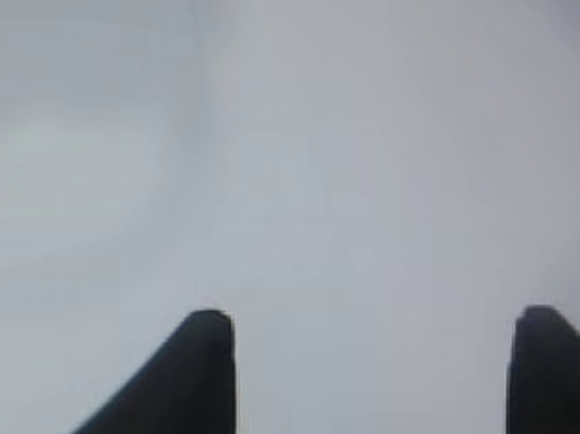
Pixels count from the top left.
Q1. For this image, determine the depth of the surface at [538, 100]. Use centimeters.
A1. Estimated at 27.3 cm.

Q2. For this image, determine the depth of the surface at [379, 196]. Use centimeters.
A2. Estimated at 27.6 cm.

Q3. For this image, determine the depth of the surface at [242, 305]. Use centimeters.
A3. Estimated at 28.1 cm.

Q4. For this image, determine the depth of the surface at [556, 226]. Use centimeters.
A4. Estimated at 28.0 cm.

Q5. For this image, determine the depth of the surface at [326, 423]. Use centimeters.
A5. Estimated at 28.8 cm.

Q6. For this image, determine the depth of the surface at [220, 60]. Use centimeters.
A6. Estimated at 26.8 cm.

